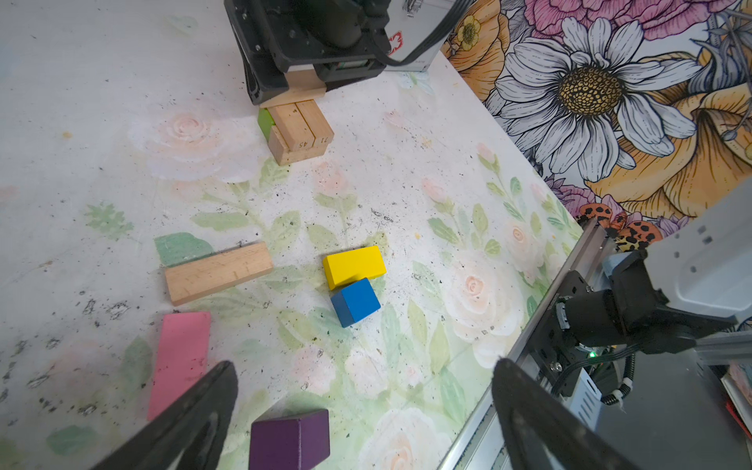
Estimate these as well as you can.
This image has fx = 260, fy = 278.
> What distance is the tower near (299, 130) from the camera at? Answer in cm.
27.3
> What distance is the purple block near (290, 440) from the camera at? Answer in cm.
17.6
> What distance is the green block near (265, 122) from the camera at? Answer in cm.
29.1
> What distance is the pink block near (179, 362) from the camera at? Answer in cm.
17.8
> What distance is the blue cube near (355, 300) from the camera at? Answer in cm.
23.4
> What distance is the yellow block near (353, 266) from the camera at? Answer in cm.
26.4
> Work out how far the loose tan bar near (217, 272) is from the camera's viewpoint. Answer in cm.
21.2
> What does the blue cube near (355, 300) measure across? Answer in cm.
3.9
